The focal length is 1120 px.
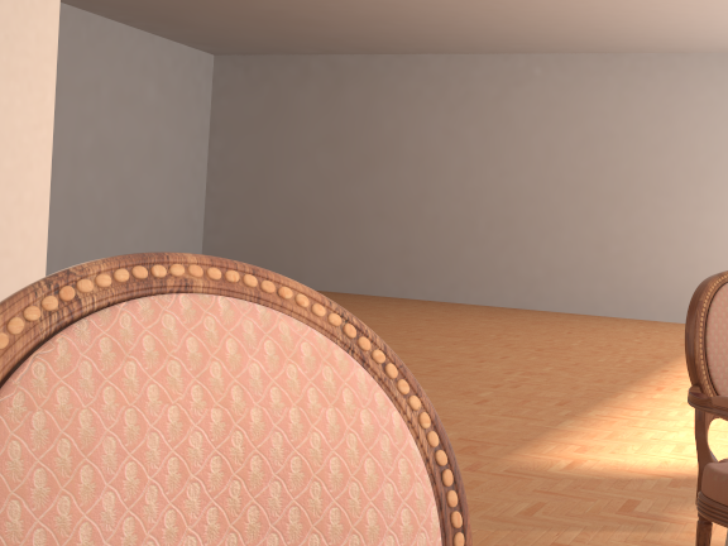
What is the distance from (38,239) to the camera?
13.5 ft

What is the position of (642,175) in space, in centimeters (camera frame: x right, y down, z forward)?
(420, -147, 1707)

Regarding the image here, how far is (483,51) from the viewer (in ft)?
58.3

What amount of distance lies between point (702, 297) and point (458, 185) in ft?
50.1

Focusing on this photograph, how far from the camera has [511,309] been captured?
17561 mm

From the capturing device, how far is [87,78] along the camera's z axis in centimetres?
1662

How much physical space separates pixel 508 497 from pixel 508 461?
714 millimetres

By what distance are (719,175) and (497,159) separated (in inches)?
133

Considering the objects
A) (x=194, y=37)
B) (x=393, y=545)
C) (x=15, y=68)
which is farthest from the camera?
(x=194, y=37)

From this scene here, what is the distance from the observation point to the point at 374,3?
1467 centimetres

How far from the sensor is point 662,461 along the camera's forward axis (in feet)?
17.3

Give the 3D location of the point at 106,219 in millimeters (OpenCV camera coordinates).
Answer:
(-3994, -833, 17307)

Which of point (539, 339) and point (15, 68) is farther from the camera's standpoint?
point (539, 339)

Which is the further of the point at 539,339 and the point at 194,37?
the point at 194,37

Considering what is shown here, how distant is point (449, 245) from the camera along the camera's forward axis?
59.8 ft

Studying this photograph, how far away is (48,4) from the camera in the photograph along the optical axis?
407 centimetres

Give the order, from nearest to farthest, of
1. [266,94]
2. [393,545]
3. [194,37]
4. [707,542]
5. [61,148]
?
[393,545]
[707,542]
[61,148]
[194,37]
[266,94]

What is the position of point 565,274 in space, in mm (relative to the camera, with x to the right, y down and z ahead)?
(3127, 32, 17520)

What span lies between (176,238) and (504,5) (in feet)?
24.6

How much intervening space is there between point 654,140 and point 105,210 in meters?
8.41

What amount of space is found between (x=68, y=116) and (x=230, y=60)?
427cm

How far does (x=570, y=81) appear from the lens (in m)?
17.5

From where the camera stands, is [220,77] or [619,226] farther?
[220,77]
